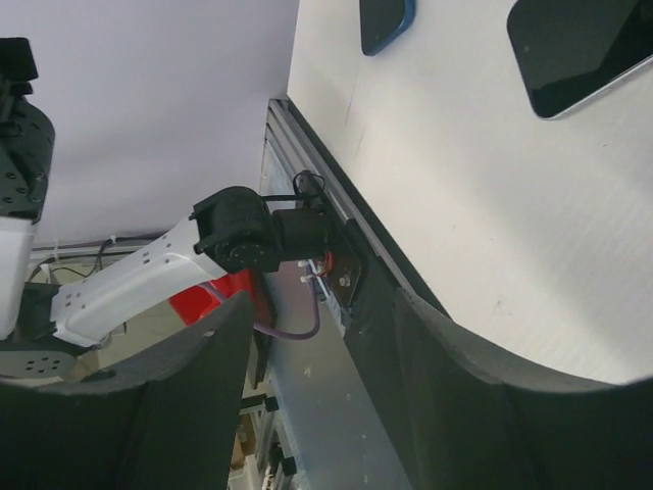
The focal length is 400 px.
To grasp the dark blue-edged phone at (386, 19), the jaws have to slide right.
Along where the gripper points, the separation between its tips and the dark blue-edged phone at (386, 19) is 27.4 centimeters.
